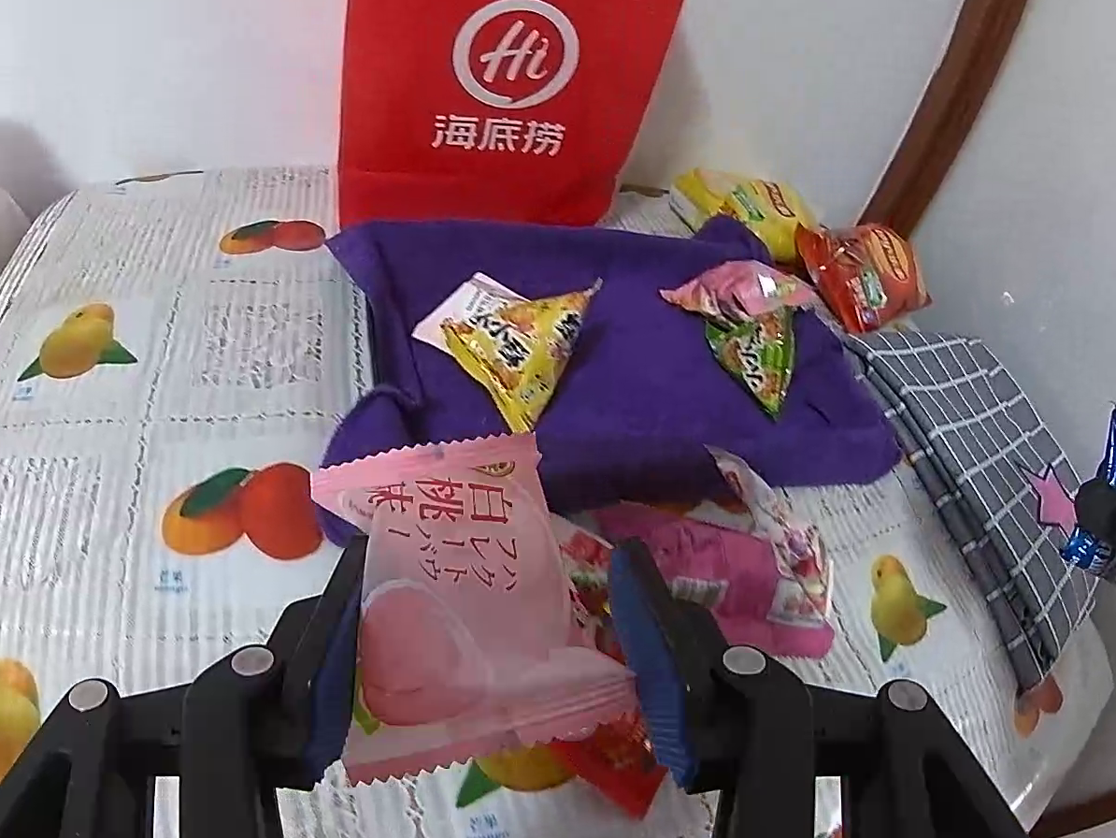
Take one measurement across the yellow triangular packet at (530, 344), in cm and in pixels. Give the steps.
Physical span ≈ 6.0 cm
Opposite edges: (519, 301), (546, 405)
Span in the image = √((546 - 519)² + (405 - 301)²) = 107 px
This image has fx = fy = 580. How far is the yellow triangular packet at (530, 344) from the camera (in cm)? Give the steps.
Depth = focal length · physical span / span in the image = 580 · 6.0 / 107 = 32.5 cm
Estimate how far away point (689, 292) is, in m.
0.42
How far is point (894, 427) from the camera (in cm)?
38.1
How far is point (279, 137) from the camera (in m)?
0.46
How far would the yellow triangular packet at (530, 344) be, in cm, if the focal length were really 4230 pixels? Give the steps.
Depth = focal length · physical span / span in the image = 4230 · 6.0 / 107 = 237.2 cm
